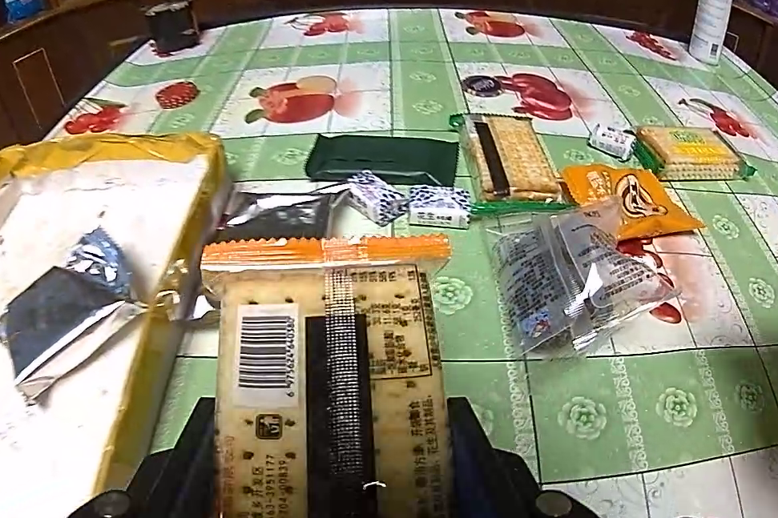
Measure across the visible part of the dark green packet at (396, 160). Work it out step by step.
Actual span ≈ 9.7 cm
Opposite edges: (308, 156), (457, 163)
Span in pixels = √((457 - 308)² + (163 - 156)²) = 149 px
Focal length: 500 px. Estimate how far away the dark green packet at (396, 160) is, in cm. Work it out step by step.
Depth = focal length × actual span / span in pixels = 500 × 9.7 / 149 = 32.6 cm
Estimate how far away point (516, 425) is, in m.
0.187
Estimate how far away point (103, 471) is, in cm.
15.1
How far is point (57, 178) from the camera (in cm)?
31.4
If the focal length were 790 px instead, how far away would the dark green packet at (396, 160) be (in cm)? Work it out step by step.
Depth = focal length × actual span / span in pixels = 790 × 9.7 / 149 = 51.4 cm
